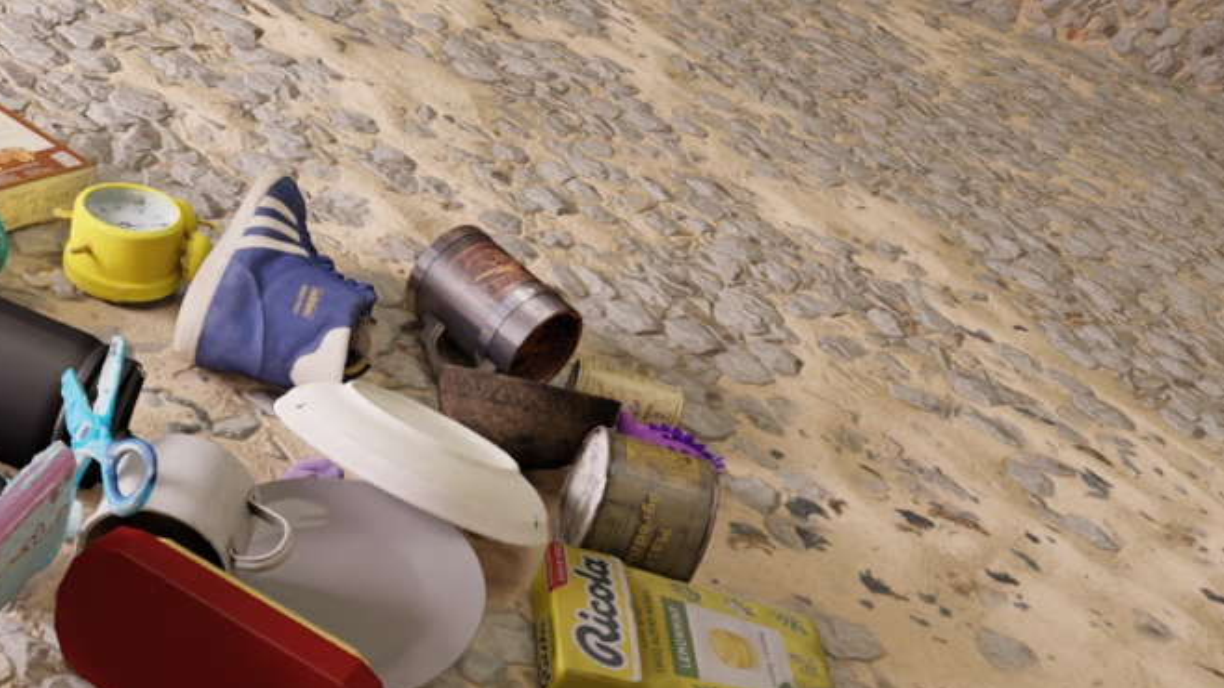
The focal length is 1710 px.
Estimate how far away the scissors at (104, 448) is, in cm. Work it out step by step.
Edge pixels: (114, 335), (121, 516)
True span across the view ≈ 9.1 cm
Span in the image = √((121 - 114)² + (516 - 335)²) = 181 px
Depth = focal length · true span / span in the image = 1710 · 9.1 / 181 = 86.0 cm
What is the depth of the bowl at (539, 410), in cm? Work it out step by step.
Edge pixels: (437, 382), (616, 422)
True span across the view ≈ 12.0 cm
Span in the image = √((616 - 437)² + (422 - 382)²) = 183 px
Depth = focal length · true span / span in the image = 1710 · 12.0 / 183 = 112.1 cm
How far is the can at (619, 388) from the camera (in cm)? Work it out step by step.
Edge pixels: (565, 370), (683, 413)
True span across the view ≈ 9.0 cm
Span in the image = √((683 - 565)² + (413 - 370)²) = 126 px
Depth = focal length · true span / span in the image = 1710 · 9.0 / 126 = 122.1 cm
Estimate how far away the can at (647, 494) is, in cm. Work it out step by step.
Edge pixels: (565, 480), (712, 530)
True span across the view ≈ 9.5 cm
Span in the image = √((712 - 565)² + (530 - 480)²) = 155 px
Depth = focal length · true span / span in the image = 1710 · 9.5 / 155 = 104.8 cm
